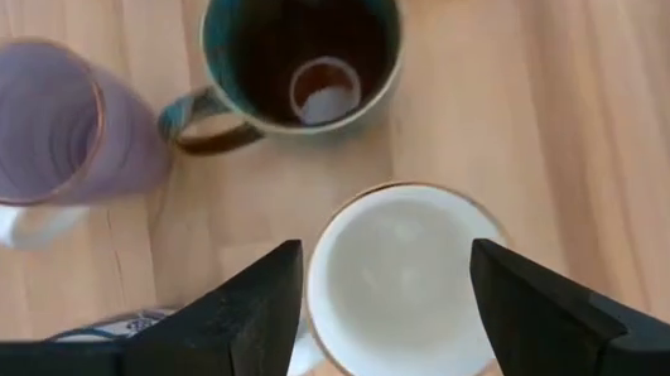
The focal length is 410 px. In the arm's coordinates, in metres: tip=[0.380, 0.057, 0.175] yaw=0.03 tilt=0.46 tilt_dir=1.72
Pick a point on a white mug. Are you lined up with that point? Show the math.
White mug: at (393, 285)
Going straight down, the gripper lands at: (385, 242)
Gap right in the image ≈ 0.003 m
Gap up in the image ≈ -0.018 m
Image right, in the arm's axes = (cos(yaw), sin(yaw)) = (cos(0.03), sin(0.03)) = (1.000, 0.030)
Image up, in the arm's axes = (-sin(yaw), cos(yaw)) = (-0.030, 1.000)
Move = gap right × image right + gap up × image up = 0.003 × (1.000, 0.030) + (-0.018) × (-0.030, 1.000) = (0.004, -0.018) m
Goal = tip + move = (0.380, 0.057) + (0.004, -0.018) = (0.384, 0.039) m
Length of the move = √(0.004² + (-0.018)²) = 0.018 m
Lined up (within 0.02 m)? 0.018 < 0.02, so yes
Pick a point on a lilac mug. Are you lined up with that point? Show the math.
Lilac mug: at (39, 125)
Going straight down, the gripper lands at: (385, 242)
Gap right in the image ≈ -0.211 m
Gap up in the image ≈ 0.068 m
Image right, in the arm's axes = (cos(yaw), sin(yaw)) = (cos(0.03), sin(0.03)) = (1.000, 0.030)
Image up, in the arm's axes = (-sin(yaw), cos(yaw)) = (-0.030, 1.000)
Move = gap right × image right + gap up × image up = -0.211 × (1.000, 0.030) + 0.068 × (-0.030, 1.000) = (-0.213, 0.062) m
Goal = tip + move = (0.380, 0.057) + (-0.213, 0.062) = (0.167, 0.119) m
Length of the move = √((-0.213)² + 0.062²) = 0.222 m
Lined up (within 0.02 m)? 0.222 ≥ 0.02, so no
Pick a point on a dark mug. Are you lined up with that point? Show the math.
Dark mug: at (303, 57)
Going straight down, the gripper lands at: (385, 242)
Gap right in the image ≈ -0.053 m
Gap up in the image ≈ 0.123 m
Image right, in the arm's axes = (cos(yaw), sin(yaw)) = (cos(0.03), sin(0.03)) = (1.000, 0.030)
Image up, in the arm's axes = (-sin(yaw), cos(yaw)) = (-0.030, 1.000)
Move = gap right × image right + gap up × image up = -0.053 × (1.000, 0.030) + 0.123 × (-0.030, 1.000) = (-0.057, 0.121) m
Goal = tip + move = (0.380, 0.057) + (-0.057, 0.121) = (0.323, 0.178) m
Length of the move = √((-0.057)² + 0.121²) = 0.134 m
Lined up (within 0.02 m)? 0.134 ≥ 0.02, so no
